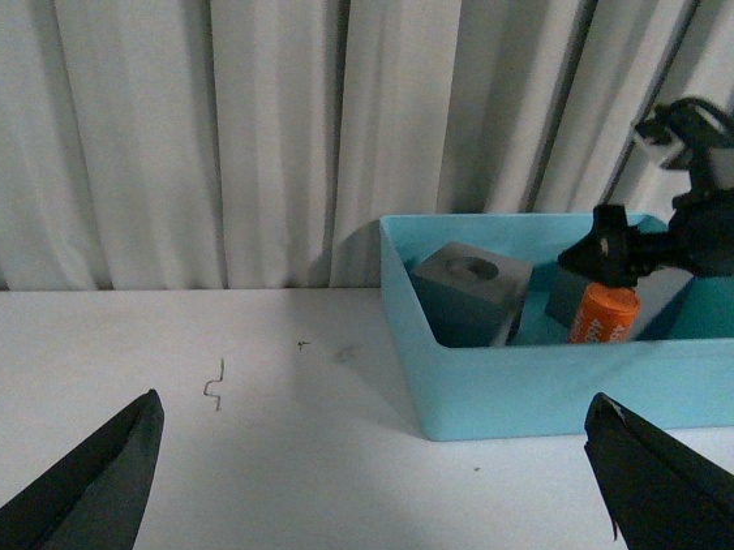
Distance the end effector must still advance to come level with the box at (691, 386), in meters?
0.239 meters
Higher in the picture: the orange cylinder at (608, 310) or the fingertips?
the orange cylinder at (608, 310)
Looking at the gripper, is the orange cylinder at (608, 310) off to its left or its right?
right
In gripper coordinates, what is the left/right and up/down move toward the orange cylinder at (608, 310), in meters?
right 0.232 meters / down 0.159 meters
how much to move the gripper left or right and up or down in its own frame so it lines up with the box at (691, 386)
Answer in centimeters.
right 29.0 centimeters / down 20.3 centimeters
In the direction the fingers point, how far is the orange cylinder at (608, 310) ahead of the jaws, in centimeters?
28.2 centimeters
